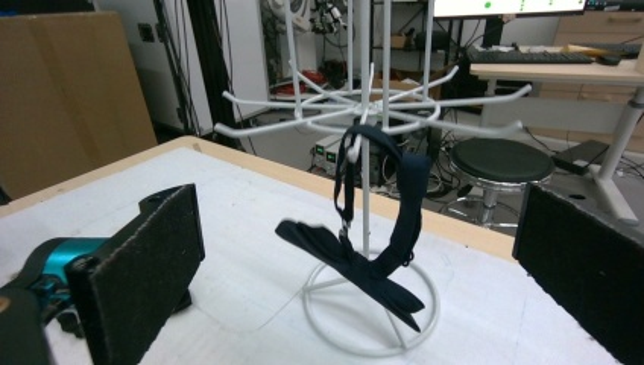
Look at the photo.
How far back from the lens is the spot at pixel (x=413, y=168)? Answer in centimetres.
Somewhere near 18.0 cm.
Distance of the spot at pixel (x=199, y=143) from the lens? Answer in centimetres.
I'd estimate 76.0 cm.
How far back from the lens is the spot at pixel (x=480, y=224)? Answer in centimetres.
Approximately 126.5 cm.
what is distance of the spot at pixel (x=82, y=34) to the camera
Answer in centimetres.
It's roughly 160.9 cm from the lens.
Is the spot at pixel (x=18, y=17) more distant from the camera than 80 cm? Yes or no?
yes
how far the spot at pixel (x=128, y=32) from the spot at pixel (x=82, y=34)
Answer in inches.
Around 22.5 in, point to point.
